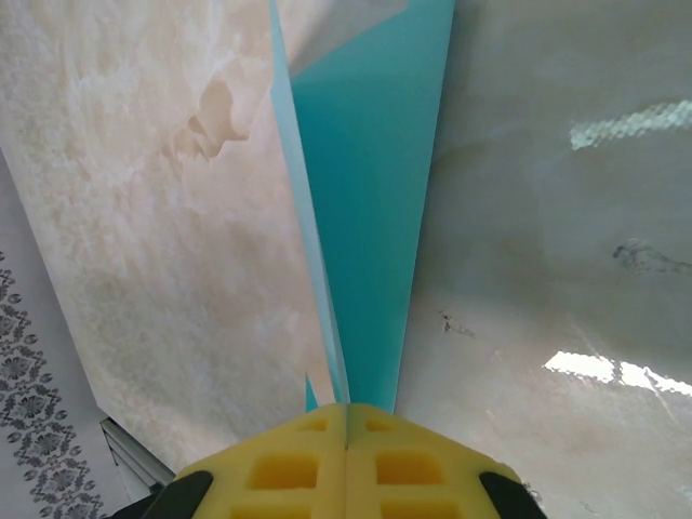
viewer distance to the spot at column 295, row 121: 14.1 cm.
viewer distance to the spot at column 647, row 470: 9.7 cm.
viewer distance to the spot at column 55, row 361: 58.6 cm.
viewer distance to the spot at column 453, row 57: 10.0 cm.
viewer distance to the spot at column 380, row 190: 12.4 cm.
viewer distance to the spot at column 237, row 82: 16.0 cm.
